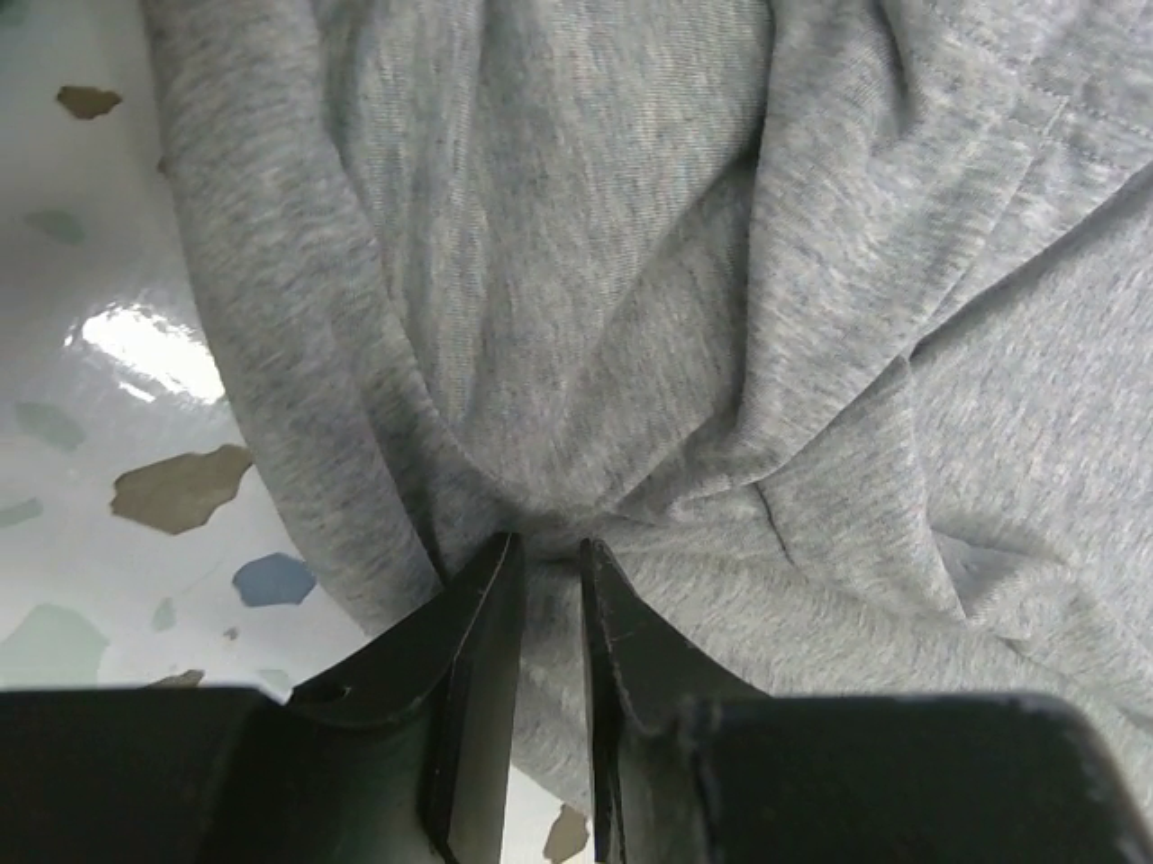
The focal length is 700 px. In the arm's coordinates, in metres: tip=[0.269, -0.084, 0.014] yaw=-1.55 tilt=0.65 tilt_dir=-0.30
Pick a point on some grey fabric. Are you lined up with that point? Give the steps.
Grey fabric: pixel (753, 292)
Where the gripper would land if it went straight down: (547, 549)
Error right in the picture ≈ 0.039 m
Error up in the picture ≈ 0.054 m
Picture right, in the arm's axes = (cos(yaw), sin(yaw)) = (cos(-1.55), sin(-1.55)) = (0.021, -1.000)
Picture up, in the arm's axes = (-sin(yaw), cos(yaw)) = (1.000, 0.021)
Move = error right × picture right + error up × picture up = 0.039 × (0.021, -1.000) + 0.054 × (1.000, 0.021) = (0.055, -0.038) m
Target = tip + move = (0.269, -0.084) + (0.055, -0.038) = (0.324, -0.122) m
Length of the move = √(0.055² + (-0.038)²) = 0.067 m
Lined up (within 0.02 m)? 0.067 ≥ 0.02, so no
